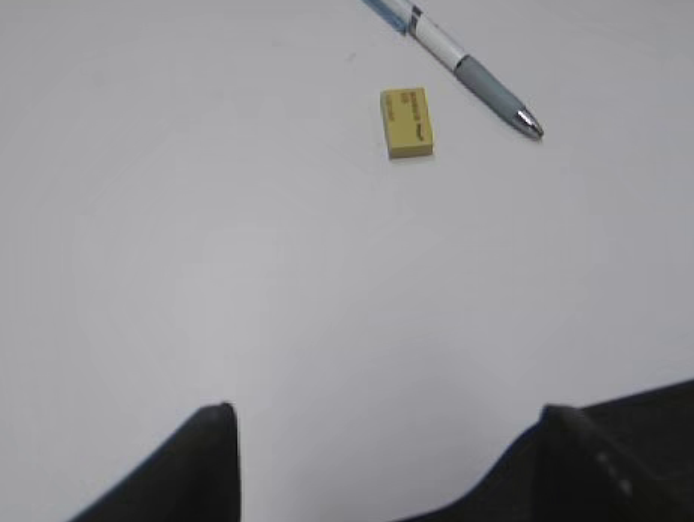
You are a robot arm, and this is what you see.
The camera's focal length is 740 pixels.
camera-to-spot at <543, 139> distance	36 cm
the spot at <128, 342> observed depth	32 cm
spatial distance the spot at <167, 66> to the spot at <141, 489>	32 cm
